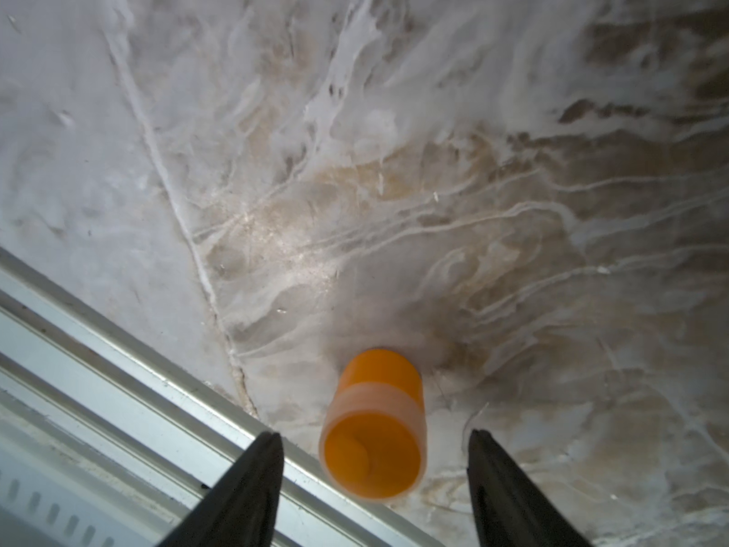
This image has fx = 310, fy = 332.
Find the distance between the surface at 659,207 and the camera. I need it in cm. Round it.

9

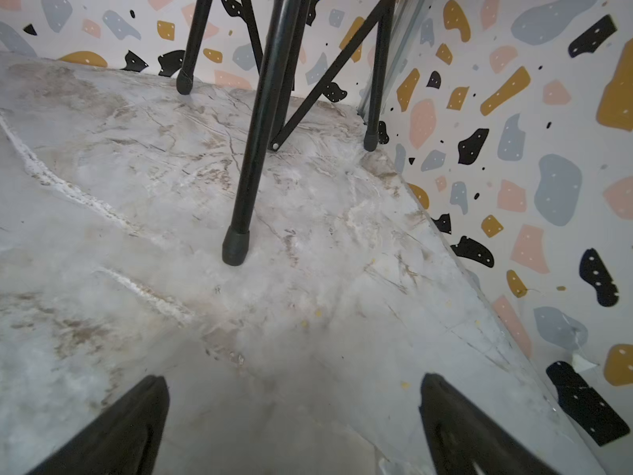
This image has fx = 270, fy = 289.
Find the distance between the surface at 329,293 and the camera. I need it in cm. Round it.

20

